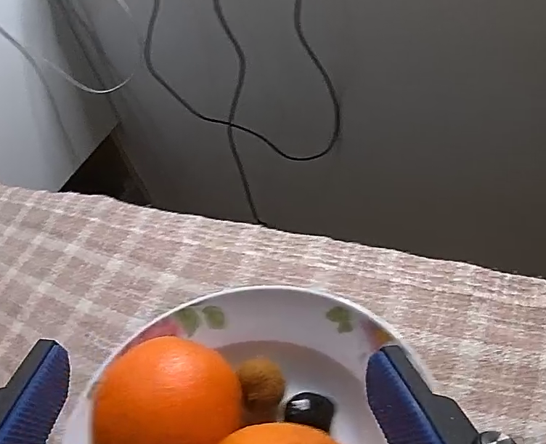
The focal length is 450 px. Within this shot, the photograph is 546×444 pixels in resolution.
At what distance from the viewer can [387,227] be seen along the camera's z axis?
0.658 metres

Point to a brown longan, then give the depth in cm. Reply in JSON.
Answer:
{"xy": [258, 381], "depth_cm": 20.1}

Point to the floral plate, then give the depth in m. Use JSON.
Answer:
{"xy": [270, 301], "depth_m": 0.226}

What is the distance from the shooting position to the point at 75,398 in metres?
0.240

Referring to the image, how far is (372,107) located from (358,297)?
33.1cm

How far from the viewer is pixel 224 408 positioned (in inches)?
6.71

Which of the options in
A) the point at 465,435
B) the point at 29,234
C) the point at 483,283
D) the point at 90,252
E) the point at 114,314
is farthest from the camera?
the point at 29,234

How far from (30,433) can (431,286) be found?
221mm

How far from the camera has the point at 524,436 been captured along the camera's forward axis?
0.175 meters

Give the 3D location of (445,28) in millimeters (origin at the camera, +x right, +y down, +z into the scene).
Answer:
(183, -197, 409)

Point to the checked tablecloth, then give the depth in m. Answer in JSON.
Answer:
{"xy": [537, 352], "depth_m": 0.201}

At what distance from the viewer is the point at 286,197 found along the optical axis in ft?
2.276

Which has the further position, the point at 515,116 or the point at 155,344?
the point at 515,116

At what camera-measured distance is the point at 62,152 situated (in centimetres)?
62.7

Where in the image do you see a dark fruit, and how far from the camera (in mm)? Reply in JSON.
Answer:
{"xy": [309, 411], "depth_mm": 187}

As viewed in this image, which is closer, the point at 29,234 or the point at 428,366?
the point at 428,366

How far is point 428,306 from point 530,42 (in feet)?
1.053

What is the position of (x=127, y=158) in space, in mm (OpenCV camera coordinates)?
(-263, -118, 781)

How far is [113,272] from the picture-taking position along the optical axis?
0.307 metres

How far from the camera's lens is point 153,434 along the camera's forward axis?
153 mm

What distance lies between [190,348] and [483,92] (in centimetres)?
42.4
